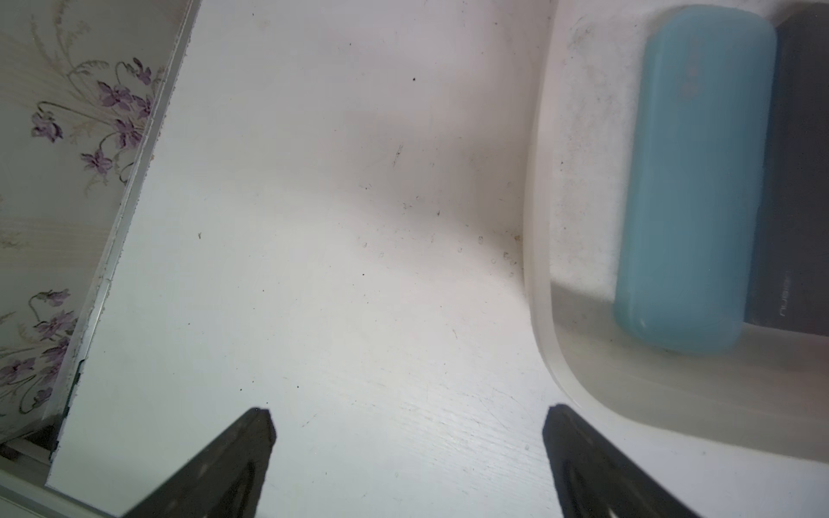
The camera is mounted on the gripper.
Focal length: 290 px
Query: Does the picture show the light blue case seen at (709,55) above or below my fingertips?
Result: above
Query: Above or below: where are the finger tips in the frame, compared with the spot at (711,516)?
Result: above
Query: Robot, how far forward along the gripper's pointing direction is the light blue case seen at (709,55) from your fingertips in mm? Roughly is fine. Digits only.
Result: 174
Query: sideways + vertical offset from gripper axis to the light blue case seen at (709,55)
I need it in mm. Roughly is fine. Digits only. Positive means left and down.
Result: -206, -114
